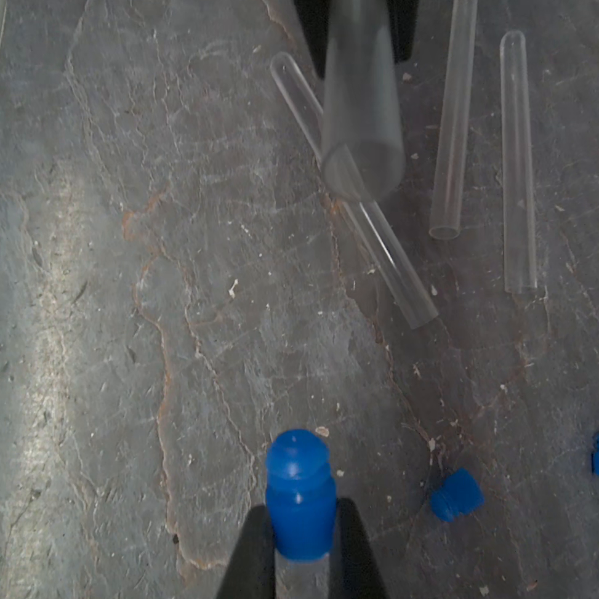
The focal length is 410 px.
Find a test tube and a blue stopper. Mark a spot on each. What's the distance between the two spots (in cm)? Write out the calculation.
Test tube: pixel (513, 49), depth ≈ 25.4 cm
Blue stopper: pixel (299, 493), depth ≈ 8.5 cm
Gap in the image plane ≈ 22.6 cm
Depth gap = 25.4 − 8.5 = 16.9 cm
Total distance = √(gap in the image plane² + depth gap²) = √(22.6² + 16.9²) = 28.2 cm
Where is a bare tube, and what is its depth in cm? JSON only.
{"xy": [459, 67], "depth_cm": 24.5}
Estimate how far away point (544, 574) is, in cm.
19.7
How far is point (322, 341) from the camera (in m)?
0.199
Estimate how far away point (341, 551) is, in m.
0.080
